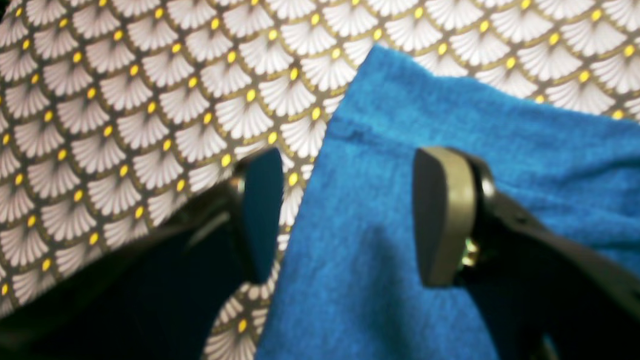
Input: Quick one: point x=544, y=166 or point x=63, y=71, which is farther out from the camera?
Output: point x=63, y=71
Input: I'd like the distance from the camera to point x=193, y=33. Use centimeters. Just the number.
Output: 21
Input: What's the spatial distance between point x=140, y=112 and point x=193, y=33 in centimeters? Just the number.
Output: 6
Input: For this image, determine the depth of point x=140, y=112. Use centimeters. Just the number.
Output: 21
Input: Am I right that point x=562, y=117 is closer to the camera than point x=256, y=13, or not?
Output: yes
Input: Is point x=595, y=13 less than 30 cm away from where the picture was taken?
Output: yes
Input: Determine the distance from point x=595, y=13 to point x=544, y=166. Use centimeters. Just the number.
Output: 10
